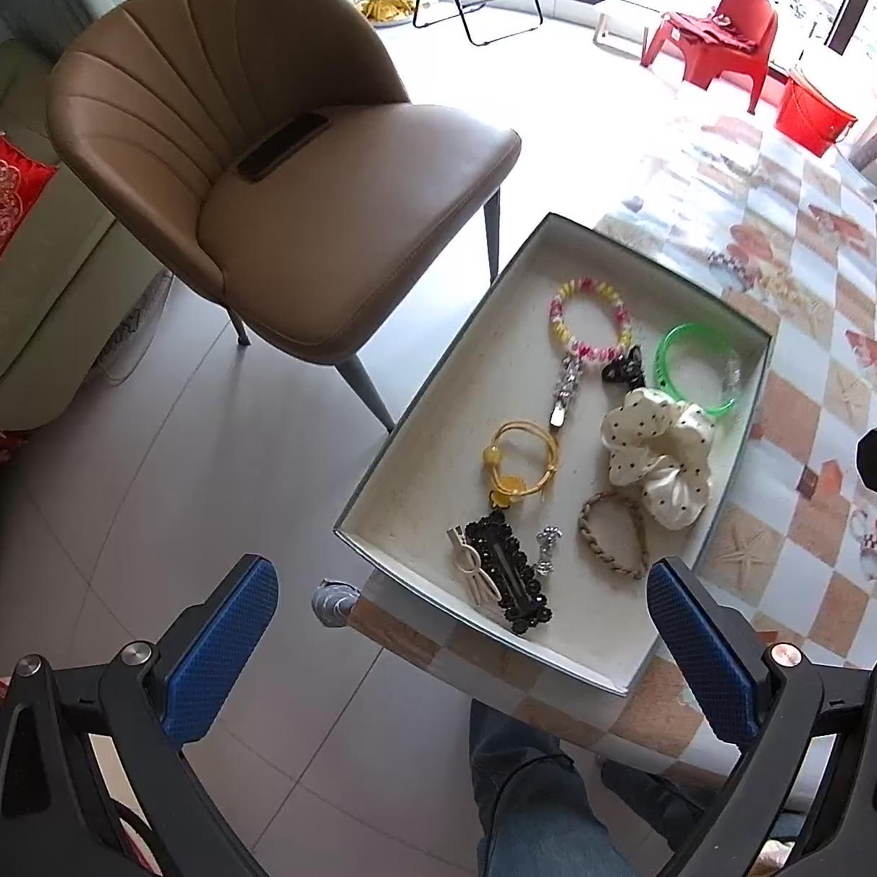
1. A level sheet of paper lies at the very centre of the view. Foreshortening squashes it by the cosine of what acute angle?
16°
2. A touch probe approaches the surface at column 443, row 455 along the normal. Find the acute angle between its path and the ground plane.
88°
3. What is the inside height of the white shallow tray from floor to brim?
0.022 m
